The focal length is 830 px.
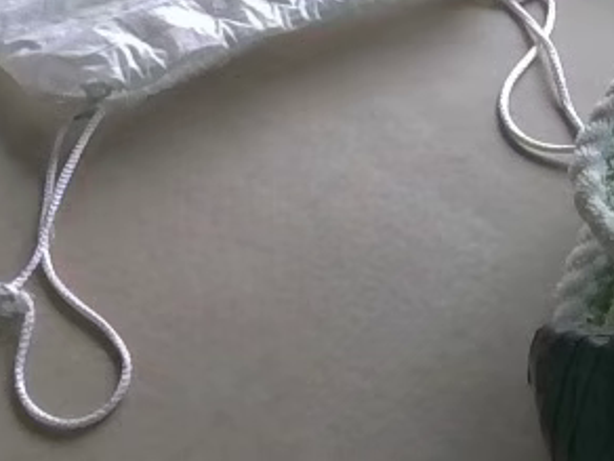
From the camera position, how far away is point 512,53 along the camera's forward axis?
0.332 m

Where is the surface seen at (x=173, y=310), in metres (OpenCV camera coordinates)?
(-0.039, 0.023, 0.239)

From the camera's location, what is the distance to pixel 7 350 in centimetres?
22.3

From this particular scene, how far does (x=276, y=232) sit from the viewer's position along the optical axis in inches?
10.34

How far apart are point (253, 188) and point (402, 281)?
0.182ft

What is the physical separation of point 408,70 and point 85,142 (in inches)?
4.76

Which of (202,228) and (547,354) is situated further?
(202,228)

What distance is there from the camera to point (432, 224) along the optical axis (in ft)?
0.897

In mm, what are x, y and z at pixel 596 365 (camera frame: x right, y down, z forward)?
(30, 14, 92)

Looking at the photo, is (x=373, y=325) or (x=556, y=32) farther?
(x=556, y=32)

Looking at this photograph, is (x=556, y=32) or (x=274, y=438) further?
(x=556, y=32)

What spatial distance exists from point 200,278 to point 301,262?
0.103 ft

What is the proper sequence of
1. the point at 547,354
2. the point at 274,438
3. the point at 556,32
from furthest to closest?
1. the point at 556,32
2. the point at 274,438
3. the point at 547,354

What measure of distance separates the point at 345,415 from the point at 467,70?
15.1 centimetres

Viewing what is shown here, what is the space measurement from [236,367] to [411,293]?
58mm

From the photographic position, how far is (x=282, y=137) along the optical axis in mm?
285

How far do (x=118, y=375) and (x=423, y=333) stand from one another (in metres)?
0.087

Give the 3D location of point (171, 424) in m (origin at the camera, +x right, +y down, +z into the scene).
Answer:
(-0.036, 0.051, 0.216)

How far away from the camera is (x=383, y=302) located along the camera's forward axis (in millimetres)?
251

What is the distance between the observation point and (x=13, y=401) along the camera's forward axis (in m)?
0.214

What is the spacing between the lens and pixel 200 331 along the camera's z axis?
23.7 centimetres

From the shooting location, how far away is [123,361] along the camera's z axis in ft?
0.743

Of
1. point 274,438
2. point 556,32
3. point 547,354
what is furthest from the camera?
point 556,32
